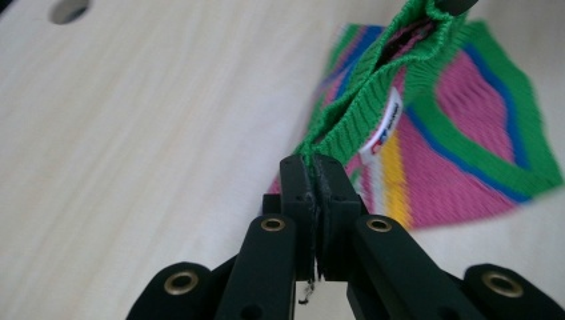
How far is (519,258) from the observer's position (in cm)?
16.9

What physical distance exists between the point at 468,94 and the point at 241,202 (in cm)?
18.3

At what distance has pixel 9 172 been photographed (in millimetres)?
242

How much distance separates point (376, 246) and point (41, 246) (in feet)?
0.83

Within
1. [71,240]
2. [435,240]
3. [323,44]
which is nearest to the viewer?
[435,240]

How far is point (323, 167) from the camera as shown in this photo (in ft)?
0.32

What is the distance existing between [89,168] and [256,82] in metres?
0.15

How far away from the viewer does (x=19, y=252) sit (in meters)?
0.21

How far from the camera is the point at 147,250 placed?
20.1 cm

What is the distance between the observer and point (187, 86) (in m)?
0.25

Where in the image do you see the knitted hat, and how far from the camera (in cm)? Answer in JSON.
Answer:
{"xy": [459, 134], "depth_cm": 20.1}

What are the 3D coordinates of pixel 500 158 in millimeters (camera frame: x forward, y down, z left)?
(191, -2, -145)

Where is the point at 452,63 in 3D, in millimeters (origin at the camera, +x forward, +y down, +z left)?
(219, -74, -130)

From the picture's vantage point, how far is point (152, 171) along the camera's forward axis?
225 mm

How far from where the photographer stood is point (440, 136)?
0.20 metres

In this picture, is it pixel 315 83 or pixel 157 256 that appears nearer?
pixel 157 256

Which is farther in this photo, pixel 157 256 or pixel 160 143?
pixel 160 143

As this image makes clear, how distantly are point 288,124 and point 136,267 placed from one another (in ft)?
0.49
